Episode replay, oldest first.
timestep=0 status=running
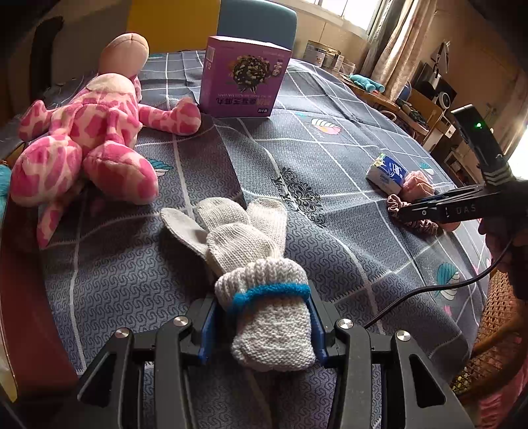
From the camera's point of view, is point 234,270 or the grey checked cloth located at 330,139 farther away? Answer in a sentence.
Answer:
Comparing point 234,270 and the grey checked cloth located at 330,139, the more distant object is the grey checked cloth located at 330,139.
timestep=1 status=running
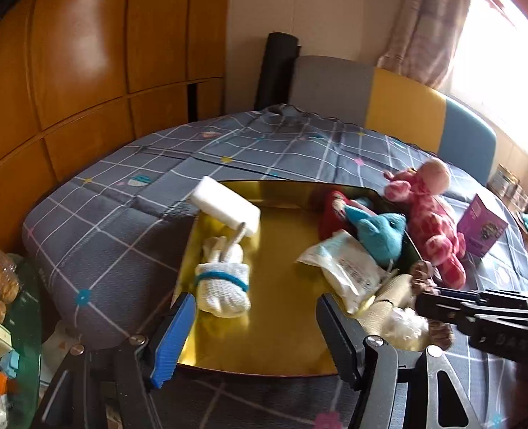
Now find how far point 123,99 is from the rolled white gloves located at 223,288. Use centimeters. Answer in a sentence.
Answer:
Point 123,99 lies at a distance from the rolled white gloves located at 223,288 of about 83.9 cm.
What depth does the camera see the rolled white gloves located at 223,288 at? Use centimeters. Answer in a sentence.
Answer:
As far as I can tell, the rolled white gloves located at 223,288 are 19.5 cm from the camera.
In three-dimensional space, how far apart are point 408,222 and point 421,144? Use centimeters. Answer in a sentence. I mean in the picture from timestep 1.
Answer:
The vector from point 408,222 to point 421,144 has a length of 73.0 cm.
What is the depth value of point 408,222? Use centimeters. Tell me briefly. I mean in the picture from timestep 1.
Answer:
The depth of point 408,222 is 32.4 cm.
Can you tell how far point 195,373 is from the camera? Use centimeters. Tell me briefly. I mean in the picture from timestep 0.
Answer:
Point 195,373 has a depth from the camera of 8.5 cm.
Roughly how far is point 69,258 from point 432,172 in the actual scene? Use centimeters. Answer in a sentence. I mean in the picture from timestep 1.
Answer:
The segment joining point 69,258 and point 432,172 has a length of 64.6 cm.
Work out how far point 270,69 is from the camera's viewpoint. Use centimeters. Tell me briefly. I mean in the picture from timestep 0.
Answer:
Point 270,69 appears at a camera distance of 20.4 cm.
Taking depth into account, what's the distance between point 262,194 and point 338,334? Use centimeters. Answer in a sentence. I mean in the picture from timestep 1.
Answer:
The segment joining point 262,194 and point 338,334 has a length of 29.1 cm.
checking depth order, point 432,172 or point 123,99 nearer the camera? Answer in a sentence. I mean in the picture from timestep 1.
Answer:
When point 432,172 and point 123,99 are compared by distance to the camera, the closer is point 432,172.
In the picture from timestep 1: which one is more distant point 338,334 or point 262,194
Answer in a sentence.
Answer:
Ranking point 338,334 and point 262,194 by depth, the farther comes out as point 262,194.
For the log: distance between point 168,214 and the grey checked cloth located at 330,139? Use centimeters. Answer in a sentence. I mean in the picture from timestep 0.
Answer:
Point 168,214 and the grey checked cloth located at 330,139 are 27.2 cm apart.
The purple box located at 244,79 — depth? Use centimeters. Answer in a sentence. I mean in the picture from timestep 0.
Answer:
Looking through the camera, the purple box located at 244,79 is about 20.6 cm away.
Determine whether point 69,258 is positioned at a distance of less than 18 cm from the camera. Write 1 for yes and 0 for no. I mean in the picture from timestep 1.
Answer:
0
